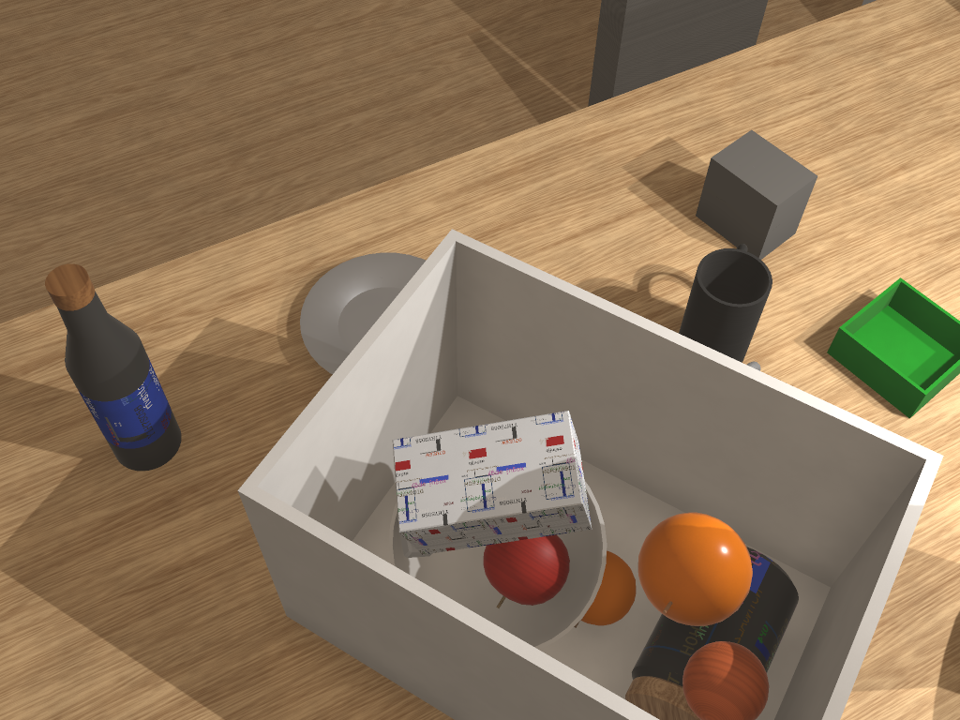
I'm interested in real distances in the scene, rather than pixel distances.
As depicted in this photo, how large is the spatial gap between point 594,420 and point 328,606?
0.877ft

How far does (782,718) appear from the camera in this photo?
2.481 feet

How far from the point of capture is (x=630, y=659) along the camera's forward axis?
0.82 m

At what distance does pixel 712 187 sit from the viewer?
1.05 metres

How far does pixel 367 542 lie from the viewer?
87.9 cm

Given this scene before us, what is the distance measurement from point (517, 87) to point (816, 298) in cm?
136.7

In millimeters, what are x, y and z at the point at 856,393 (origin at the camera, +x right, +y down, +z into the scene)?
(352, 31, 974)

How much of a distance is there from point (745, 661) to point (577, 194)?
1.884ft

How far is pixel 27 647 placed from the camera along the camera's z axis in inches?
32.60

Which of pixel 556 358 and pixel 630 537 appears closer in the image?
pixel 556 358

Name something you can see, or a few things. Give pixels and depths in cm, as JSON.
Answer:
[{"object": "tray", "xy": [902, 344], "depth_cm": 100.2}, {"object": "box", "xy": [490, 484], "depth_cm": 69.5}]

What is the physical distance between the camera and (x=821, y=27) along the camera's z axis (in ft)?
4.19

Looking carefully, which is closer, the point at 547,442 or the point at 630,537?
the point at 547,442

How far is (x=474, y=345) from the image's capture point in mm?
881

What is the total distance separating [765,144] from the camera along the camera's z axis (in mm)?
1039

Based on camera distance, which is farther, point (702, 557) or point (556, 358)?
point (556, 358)

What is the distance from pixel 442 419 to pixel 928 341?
0.48m

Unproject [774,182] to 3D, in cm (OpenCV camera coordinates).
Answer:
(28.6, -17.2, 101.0)
